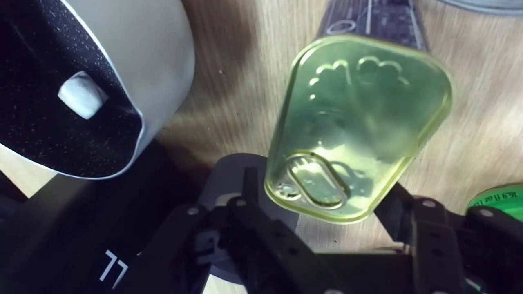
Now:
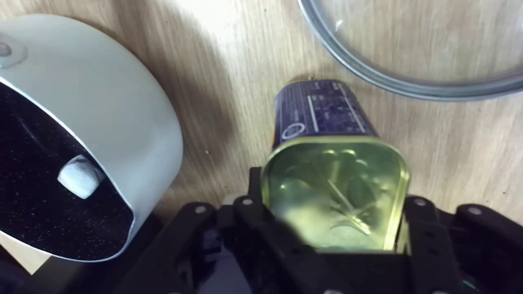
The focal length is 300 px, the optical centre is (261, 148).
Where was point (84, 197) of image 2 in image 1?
[86, 116]
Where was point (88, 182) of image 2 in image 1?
[91, 101]
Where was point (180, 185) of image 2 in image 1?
[188, 111]
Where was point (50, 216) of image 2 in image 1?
[51, 134]
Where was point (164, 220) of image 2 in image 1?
[169, 150]
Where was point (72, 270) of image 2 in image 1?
[76, 189]
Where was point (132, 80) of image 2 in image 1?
out of view
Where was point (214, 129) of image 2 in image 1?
[230, 44]
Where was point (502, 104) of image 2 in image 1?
out of view
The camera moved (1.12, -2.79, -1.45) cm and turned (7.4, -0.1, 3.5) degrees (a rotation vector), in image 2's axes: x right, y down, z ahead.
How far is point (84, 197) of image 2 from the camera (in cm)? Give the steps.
Same point in image 1: (86, 116)
Lens distortion: small
With the camera's turn undone = (86, 116) rotated by (-7.4, 0.1, -3.5) degrees = (87, 166)
Parallax in y = 166 - 197 = -31 px
Pixels from centre = 166 - 148 = 18 px
Depth = (focal length · move down - pixels from centre · move ahead) / parallax = (300 · (-2.79) - 18 · (-1.45)) / (-31) = (-837 - (-26.1)) / (-31) = -810.9 / (-31) = 26.2 cm
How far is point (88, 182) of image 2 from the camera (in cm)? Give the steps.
Same point in image 1: (91, 101)
Lens distortion: small
With the camera's turn undone = (91, 101) rotated by (-7.4, 0.1, -3.5) degrees = (92, 150)
Parallax in y = 150 - 182 = -32 px
Pixels from centre = 150 - 148 = 2 px
Depth = (focal length · move down - pixels from centre · move ahead) / parallax = (300 · (-2.79) - 2 · (-1.45)) / (-32) = (-837 - (-2.9)) / (-32) = -834.1 / (-32) = 26.1 cm
